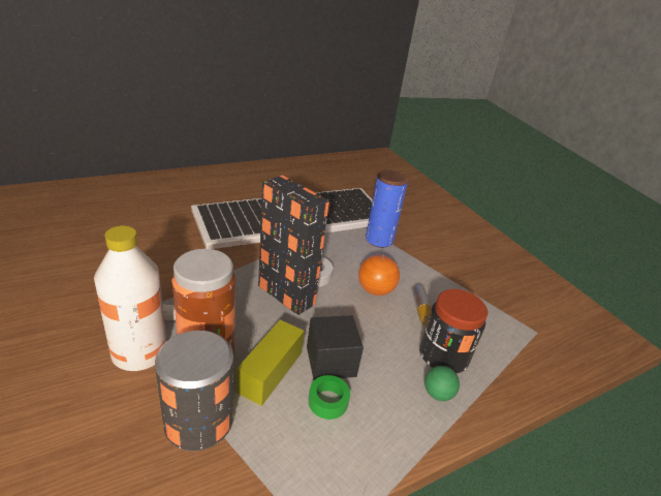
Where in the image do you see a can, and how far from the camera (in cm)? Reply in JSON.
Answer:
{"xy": [195, 389], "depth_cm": 43.5}

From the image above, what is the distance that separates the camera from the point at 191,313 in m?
0.52

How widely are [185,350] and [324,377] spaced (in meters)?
0.18

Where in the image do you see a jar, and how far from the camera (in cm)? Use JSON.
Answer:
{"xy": [205, 293], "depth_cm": 50.7}

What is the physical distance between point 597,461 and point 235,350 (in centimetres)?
115.1

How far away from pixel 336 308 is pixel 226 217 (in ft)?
0.92

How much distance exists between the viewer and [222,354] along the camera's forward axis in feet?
1.52

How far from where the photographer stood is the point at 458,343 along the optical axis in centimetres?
58.5

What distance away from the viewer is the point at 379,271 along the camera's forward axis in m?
0.70

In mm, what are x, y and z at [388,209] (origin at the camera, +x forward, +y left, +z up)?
(801, -100, 66)

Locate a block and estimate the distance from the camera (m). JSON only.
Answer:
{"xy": [269, 362], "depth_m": 0.550}

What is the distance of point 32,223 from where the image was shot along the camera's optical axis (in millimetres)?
789

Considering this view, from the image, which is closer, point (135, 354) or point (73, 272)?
point (135, 354)

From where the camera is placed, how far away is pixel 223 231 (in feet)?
2.64

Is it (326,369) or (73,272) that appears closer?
(326,369)

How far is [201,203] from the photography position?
2.977 ft

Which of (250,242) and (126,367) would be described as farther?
(250,242)

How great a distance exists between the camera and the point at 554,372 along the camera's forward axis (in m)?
0.65

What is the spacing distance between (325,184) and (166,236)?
1.225 ft

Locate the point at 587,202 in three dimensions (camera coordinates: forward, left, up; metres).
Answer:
(2.602, -1.436, 0.257)
